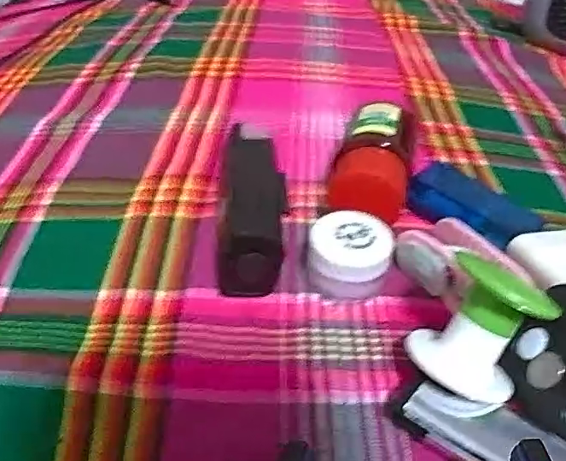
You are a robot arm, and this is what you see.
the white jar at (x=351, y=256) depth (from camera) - 16.0 cm
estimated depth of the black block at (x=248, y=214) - 16.1 cm
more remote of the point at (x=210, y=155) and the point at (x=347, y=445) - the point at (x=210, y=155)
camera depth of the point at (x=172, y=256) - 18.3 cm
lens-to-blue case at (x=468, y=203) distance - 19.1 cm
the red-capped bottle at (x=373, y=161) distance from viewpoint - 18.3 cm
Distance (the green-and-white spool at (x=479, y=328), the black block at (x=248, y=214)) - 7.6 cm
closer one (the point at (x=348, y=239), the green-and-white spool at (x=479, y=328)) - the green-and-white spool at (x=479, y=328)
